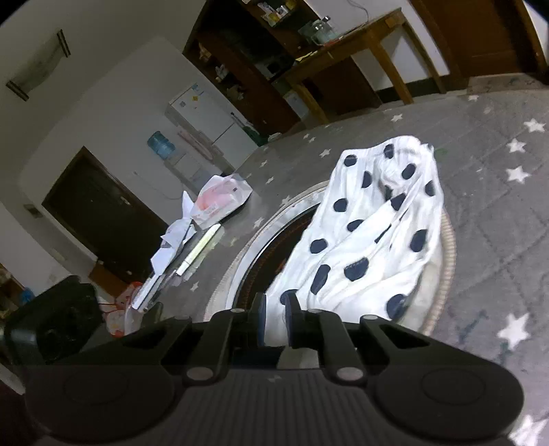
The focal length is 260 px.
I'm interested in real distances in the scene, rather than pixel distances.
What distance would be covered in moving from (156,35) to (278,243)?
439.3 centimetres

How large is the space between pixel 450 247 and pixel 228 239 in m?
0.38

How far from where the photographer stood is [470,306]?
0.13 m

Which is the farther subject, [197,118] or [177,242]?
[197,118]

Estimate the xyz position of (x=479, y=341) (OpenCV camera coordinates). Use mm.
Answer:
(129, 65, 112)

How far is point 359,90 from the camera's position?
80.24 inches

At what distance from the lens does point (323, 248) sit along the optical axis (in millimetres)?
270

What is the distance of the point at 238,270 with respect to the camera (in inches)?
14.97

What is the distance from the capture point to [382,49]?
97.3cm

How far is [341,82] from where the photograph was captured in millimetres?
2085

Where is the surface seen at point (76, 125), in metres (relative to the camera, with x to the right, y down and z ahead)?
(-2.817, -1.607, 2.500)

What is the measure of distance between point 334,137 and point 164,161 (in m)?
3.38

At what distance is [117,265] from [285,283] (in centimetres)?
370.3

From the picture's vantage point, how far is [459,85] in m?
1.30

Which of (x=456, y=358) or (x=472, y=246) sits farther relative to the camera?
(x=472, y=246)

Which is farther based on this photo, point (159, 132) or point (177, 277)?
point (159, 132)

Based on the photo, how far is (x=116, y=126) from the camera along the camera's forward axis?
2.82m
